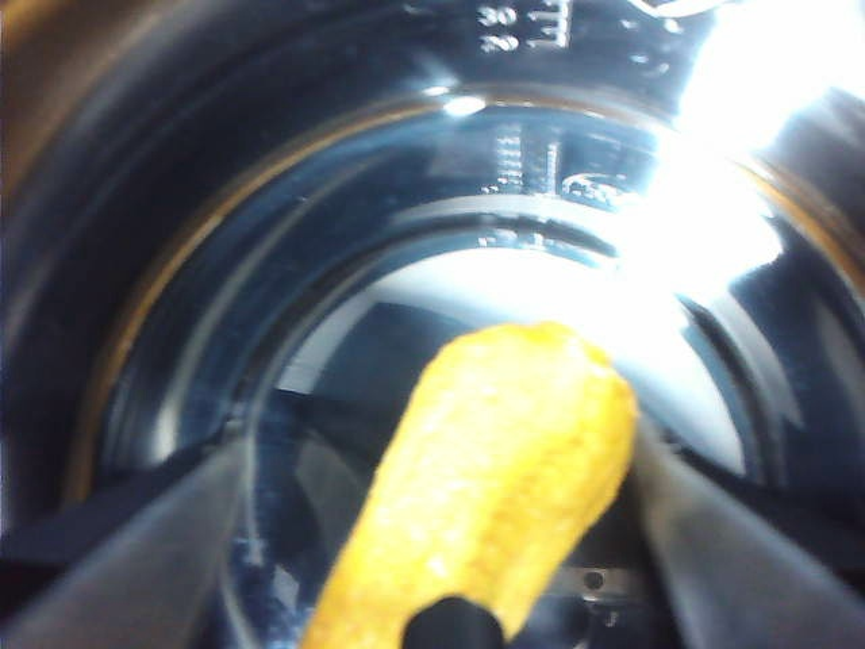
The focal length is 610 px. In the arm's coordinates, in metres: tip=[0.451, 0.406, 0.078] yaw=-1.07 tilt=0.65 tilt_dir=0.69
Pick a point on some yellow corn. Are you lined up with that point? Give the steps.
Yellow corn: pixel (500, 448)
Going straight down, the gripper lands at: (442, 440)
Error right in the image ≈ 0.014 m
Error up in the image ≈ -0.003 m
Image right, in the arm's axes = (cos(yaw), sin(yaw)) = (cos(-1.07), sin(-1.07)) = (0.480, -0.877)
Image up, in the arm's axes = (-sin(yaw), cos(yaw)) = (0.877, 0.480)
Move = error right · image right + error up · image up = 0.014 · (0.480, -0.877) + (-0.003) · (0.877, 0.480) = (0.004, -0.014) m
Goal = tip + move = (0.451, 0.406) + (0.004, -0.014) = (0.455, 0.392) m
Length of the move = √(0.004² + (-0.014)²) = 0.015 m
Lined up (within 0.02 m)? 0.015 < 0.02, so yes
